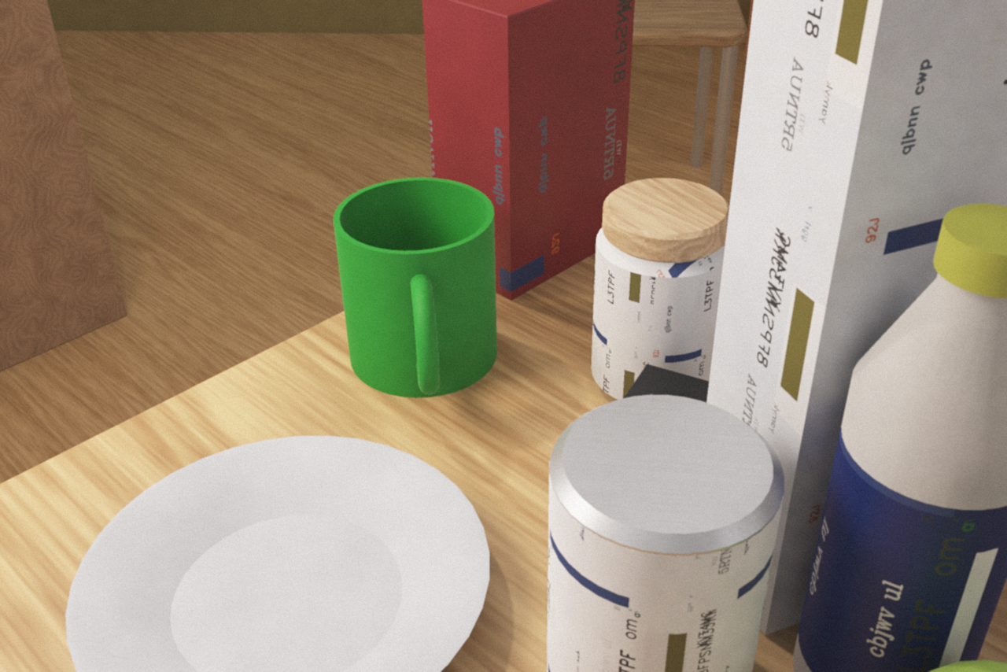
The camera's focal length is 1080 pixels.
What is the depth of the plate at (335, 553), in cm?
43.8
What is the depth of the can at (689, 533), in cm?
33.3
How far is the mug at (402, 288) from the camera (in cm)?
53.3
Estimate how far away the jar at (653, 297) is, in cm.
51.7
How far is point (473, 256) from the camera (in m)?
0.52
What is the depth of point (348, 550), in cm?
45.5
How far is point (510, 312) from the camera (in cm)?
61.1
